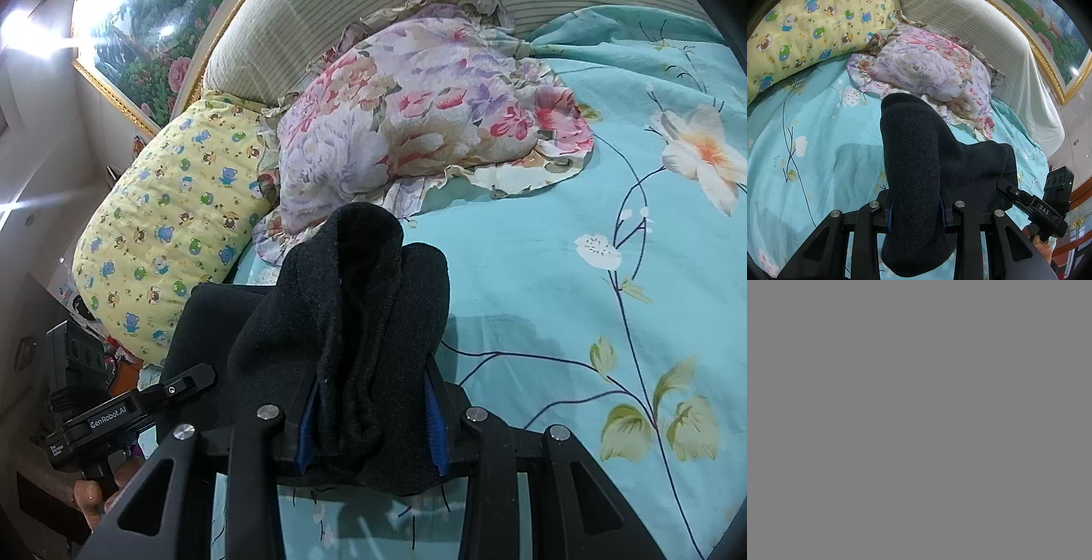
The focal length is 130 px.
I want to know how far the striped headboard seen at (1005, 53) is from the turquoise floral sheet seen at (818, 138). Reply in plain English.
The actual distance between the striped headboard seen at (1005, 53) and the turquoise floral sheet seen at (818, 138) is close to 58.3cm.
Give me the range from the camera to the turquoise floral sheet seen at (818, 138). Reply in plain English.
Measured from the camera, the turquoise floral sheet seen at (818, 138) is 15.9cm away.
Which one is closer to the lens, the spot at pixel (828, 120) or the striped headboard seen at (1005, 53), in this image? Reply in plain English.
In the comparison between the spot at pixel (828, 120) and the striped headboard seen at (1005, 53), the closer to the camera is the spot at pixel (828, 120).
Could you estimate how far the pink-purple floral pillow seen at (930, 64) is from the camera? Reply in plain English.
In camera coordinates, the pink-purple floral pillow seen at (930, 64) has a depth of 28.6cm.
